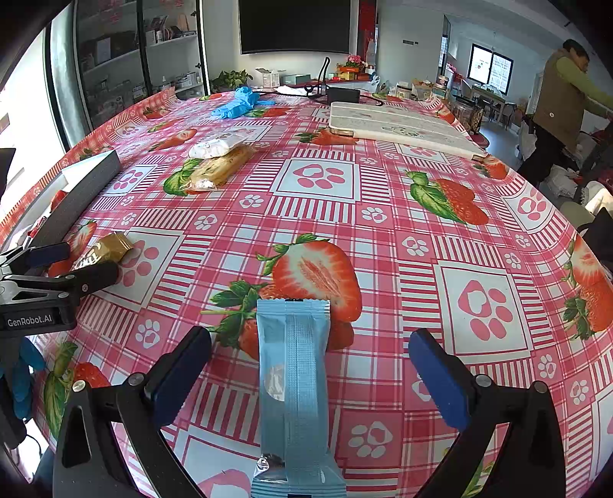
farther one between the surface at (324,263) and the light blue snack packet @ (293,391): surface at (324,263)
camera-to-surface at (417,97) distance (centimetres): 103
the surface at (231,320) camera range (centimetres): 12
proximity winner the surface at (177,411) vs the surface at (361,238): surface at (177,411)
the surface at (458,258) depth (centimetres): 15
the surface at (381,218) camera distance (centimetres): 17
